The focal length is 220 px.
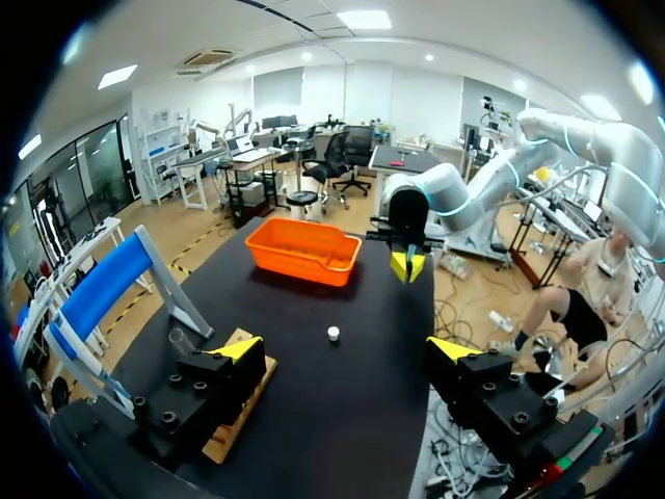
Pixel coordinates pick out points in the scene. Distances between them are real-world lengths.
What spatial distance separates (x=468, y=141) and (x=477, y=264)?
3465 millimetres

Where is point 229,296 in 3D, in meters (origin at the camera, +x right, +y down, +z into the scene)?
(-0.294, 0.094, 0.510)

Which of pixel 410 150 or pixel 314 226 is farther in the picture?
pixel 410 150

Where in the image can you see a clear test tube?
[183,341]

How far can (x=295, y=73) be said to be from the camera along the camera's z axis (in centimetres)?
392.1

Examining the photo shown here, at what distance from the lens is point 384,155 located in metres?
1.962

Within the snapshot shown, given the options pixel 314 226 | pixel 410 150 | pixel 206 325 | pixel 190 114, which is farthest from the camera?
pixel 190 114

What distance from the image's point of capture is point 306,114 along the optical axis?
179.89 inches

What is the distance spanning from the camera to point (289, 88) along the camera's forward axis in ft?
13.857

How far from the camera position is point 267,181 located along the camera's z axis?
2.606m

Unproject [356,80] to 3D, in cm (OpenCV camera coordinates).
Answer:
(30.0, -404.4, 374.6)

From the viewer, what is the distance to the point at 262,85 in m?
4.240

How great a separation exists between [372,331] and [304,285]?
8.29 inches

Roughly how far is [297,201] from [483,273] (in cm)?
187.9

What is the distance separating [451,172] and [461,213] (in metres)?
0.098

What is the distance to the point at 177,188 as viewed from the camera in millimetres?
3365

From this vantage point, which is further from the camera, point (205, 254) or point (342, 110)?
point (342, 110)

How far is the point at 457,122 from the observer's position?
3722 mm
